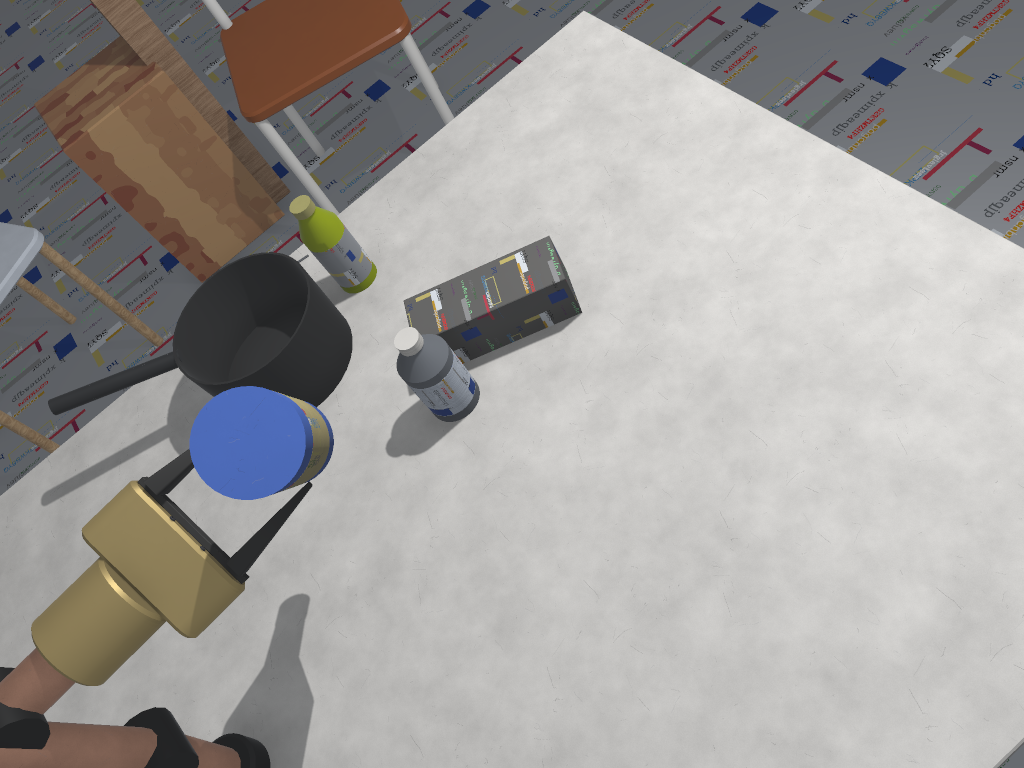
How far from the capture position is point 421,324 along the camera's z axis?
3.581 feet

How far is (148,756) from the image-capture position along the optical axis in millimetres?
815

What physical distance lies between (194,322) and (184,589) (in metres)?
0.564

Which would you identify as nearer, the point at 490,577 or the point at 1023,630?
the point at 1023,630

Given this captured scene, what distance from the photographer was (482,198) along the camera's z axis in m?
1.268

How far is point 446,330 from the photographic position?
1.074m

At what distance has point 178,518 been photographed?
0.738 metres

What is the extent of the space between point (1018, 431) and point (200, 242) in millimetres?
2123

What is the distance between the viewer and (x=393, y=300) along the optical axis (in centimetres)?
122.9

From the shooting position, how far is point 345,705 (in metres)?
0.957

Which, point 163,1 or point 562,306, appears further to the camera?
point 163,1

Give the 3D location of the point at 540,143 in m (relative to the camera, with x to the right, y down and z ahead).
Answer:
(0.040, -0.339, 1.283)

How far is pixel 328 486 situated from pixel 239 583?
1.227 feet

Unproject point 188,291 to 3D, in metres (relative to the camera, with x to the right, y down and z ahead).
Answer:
(-0.907, -0.259, 2.548)

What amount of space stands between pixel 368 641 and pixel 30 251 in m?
1.583

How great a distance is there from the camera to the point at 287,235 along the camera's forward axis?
2521mm

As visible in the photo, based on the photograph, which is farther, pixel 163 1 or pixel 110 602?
pixel 163 1
